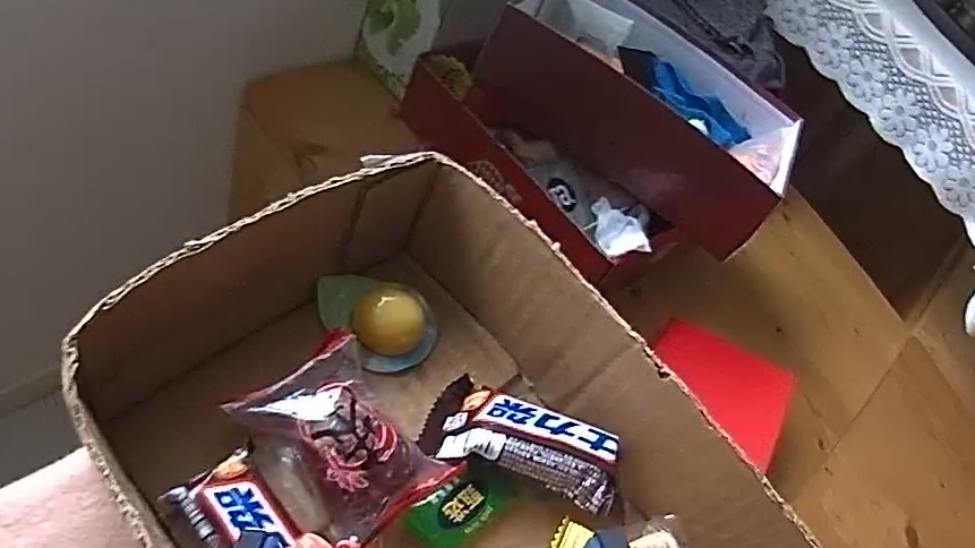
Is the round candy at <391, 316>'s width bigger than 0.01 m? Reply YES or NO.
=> YES.
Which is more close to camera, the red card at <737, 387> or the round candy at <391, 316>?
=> The round candy.
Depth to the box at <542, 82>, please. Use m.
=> 0.609 m.
